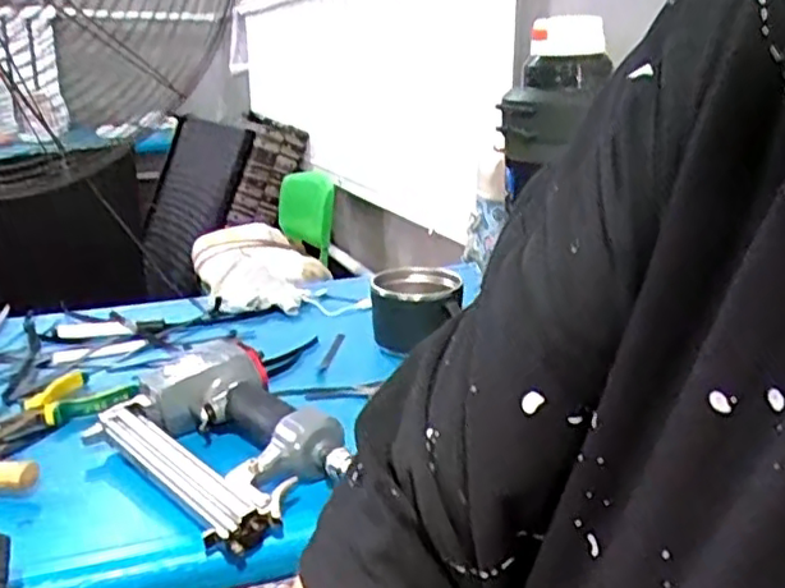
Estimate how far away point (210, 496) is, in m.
0.589
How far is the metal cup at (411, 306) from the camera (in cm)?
89.2
